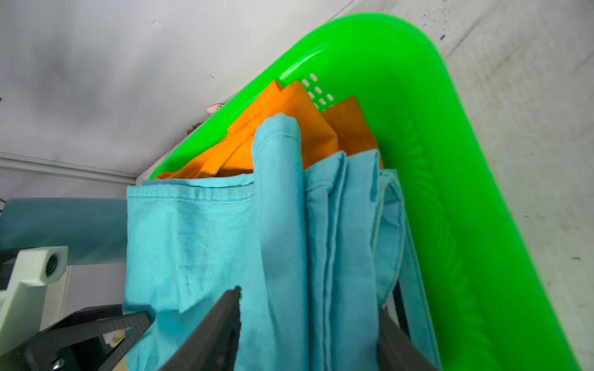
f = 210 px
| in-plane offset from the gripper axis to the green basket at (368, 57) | 5cm to the right and 10cm up |
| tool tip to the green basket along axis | 9cm |
